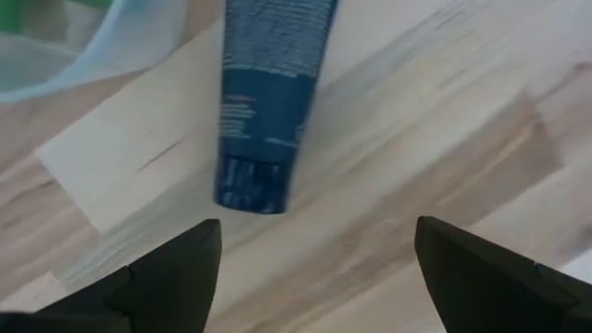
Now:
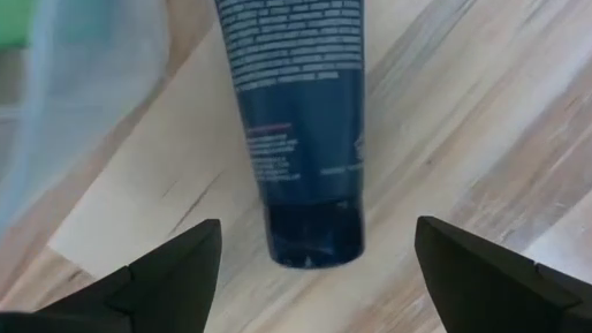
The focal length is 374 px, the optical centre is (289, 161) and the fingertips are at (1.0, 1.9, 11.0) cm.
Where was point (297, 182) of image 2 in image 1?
[247, 142]
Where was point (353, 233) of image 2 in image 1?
[277, 193]
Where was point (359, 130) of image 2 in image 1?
[303, 120]
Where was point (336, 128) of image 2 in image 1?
[286, 113]
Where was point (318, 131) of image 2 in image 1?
[272, 111]
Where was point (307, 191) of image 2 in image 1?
[252, 151]
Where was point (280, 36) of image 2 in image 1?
[263, 39]
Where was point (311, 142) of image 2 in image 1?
[265, 116]
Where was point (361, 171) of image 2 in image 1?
[296, 149]
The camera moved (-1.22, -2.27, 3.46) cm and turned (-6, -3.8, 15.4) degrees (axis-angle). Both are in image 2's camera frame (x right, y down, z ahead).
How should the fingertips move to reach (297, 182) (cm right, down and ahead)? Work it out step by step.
Same point in image 1: (247, 142)
Lens distortion: small
With the camera's turn undone = (247, 142) rotated by (6, 3.8, -15.4) degrees = (263, 112)
Disparity in y = 112 - 182 = -70 px
Pixels from centre = 112 - 161 = -49 px
Depth = (focal length × move down - pixels from centre × move ahead) / disparity = (374 × (-2.27) - (-49) × 3.46) / (-70) = (-848.98 - (-169.54)) / (-70) = -679.44 / (-70) = 9.7 cm
Right of the camera = (x - centre x) × depth / focal length = (297 - 289) × 9.7 / 374 = 0.2 cm
Down from the camera = (y - centre y) × depth / focal length = (182 - 161) × 9.7 / 374 = 0.5 cm
From the fingertips = (right, down, depth) - fingertips = (0.2, 0.5, 9.7) - (1.0, 1.9, 11.0) = (-0.8, -1.4, -1.3) cm
Would the fingertips close on that exact spot? maybe
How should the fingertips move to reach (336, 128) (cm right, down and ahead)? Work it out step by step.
Same point in image 1: (286, 113)
Lens distortion: small
With the camera's turn undone = (286, 113) rotated by (6, 3.8, -15.4) degrees = (293, 72)
Disparity in y = 72 - 128 = -56 px
Pixels from centre = 72 - 161 = -89 px
Depth = (focal length × move down - pixels from centre × move ahead) / disparity = (374 × (-2.27) - (-89) × 3.46) / (-56) = (-848.98 - (-307.94)) / (-56) = -541.04 / (-56) = 9.7 cm
Right of the camera = (x - centre x) × depth / focal length = (336 - 289) × 9.7 / 374 = 1.2 cm
Down from the camera = (y - centre y) × depth / focal length = (128 - 161) × 9.7 / 374 = -0.9 cm
From the fingertips = (right, down, depth) - fingertips = (1.2, -0.9, 9.7) - (1.0, 1.9, 11.0) = (0.2, -2.8, -1.3) cm
Would the fingertips close on that exact spot? no
